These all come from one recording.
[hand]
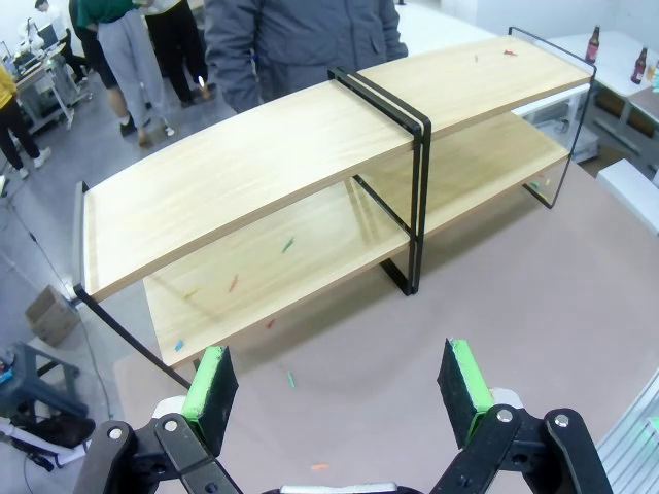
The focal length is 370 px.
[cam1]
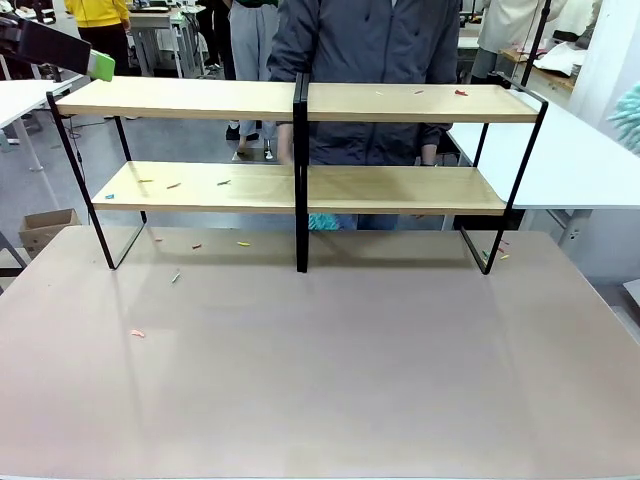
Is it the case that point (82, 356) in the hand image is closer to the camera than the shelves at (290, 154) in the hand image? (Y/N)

N

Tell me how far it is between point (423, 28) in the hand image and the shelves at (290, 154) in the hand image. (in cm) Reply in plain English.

Around 145.7 centimeters.

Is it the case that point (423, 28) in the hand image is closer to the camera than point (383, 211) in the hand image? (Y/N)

N

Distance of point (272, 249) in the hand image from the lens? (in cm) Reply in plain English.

Roughly 57.1 centimeters from the viewpoint.

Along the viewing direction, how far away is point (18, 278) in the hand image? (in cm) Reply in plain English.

Depth: 189.1 centimeters.

